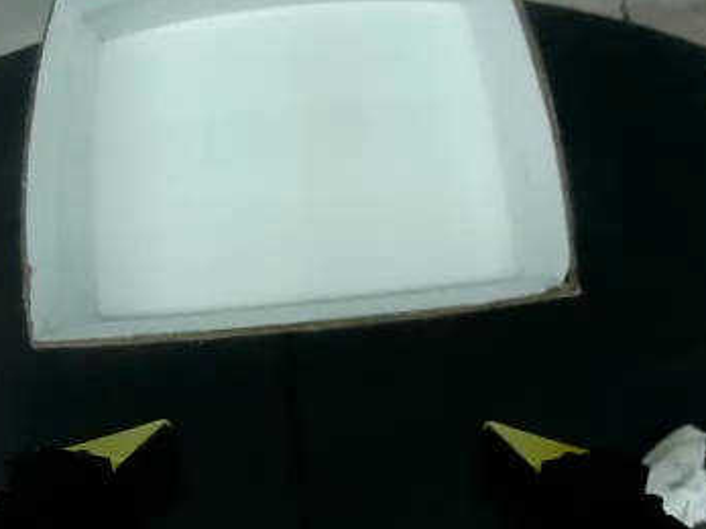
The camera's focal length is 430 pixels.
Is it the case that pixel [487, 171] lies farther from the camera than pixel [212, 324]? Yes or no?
Yes

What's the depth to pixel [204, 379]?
I'd estimate 33.8 cm.

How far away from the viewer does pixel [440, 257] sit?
About 35.6 cm from the camera.

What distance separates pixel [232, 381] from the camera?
Approximately 34.0 cm.

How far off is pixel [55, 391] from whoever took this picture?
Roughly 32.6 cm.

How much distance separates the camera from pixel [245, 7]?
Roughly 34.7 cm.

